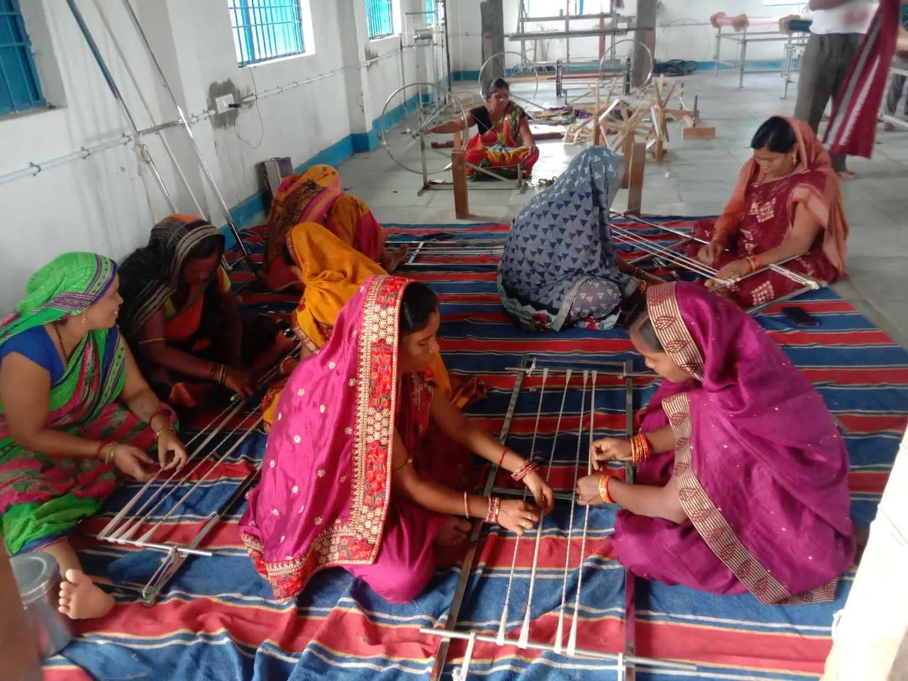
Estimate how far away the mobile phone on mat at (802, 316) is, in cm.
301.2
